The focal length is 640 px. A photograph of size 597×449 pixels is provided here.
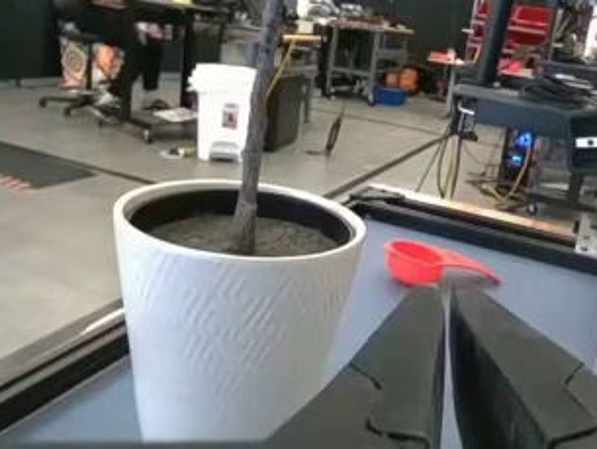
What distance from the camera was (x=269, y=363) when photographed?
0.32 m

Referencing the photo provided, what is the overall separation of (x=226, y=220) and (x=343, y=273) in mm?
103

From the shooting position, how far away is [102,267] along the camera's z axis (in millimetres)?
2622

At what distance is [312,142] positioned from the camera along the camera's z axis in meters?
5.11

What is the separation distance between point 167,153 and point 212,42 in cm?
127.7

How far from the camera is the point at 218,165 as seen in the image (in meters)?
4.24

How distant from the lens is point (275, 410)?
0.34m

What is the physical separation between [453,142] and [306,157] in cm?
323.1

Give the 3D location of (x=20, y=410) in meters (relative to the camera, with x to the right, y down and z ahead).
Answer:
(-0.158, 0.107, 0.396)

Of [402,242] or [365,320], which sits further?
[402,242]

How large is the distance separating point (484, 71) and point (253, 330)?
3.453 feet

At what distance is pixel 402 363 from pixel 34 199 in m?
3.46

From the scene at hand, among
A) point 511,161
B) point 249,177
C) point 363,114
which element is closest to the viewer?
point 249,177

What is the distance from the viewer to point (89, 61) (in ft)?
18.13

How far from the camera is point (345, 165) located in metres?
4.56

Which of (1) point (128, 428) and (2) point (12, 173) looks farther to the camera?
(2) point (12, 173)

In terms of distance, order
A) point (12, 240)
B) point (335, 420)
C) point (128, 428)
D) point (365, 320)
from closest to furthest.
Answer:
point (335, 420), point (128, 428), point (365, 320), point (12, 240)

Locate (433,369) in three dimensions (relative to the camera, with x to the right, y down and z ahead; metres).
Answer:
(0.016, 0.017, 0.073)

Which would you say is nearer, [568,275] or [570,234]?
[568,275]

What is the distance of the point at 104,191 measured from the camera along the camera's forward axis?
3.52 meters

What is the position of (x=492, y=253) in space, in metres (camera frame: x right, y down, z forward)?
(0.231, 0.035, 0.735)

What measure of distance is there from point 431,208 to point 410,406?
0.80 m

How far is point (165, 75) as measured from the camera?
549.5 cm
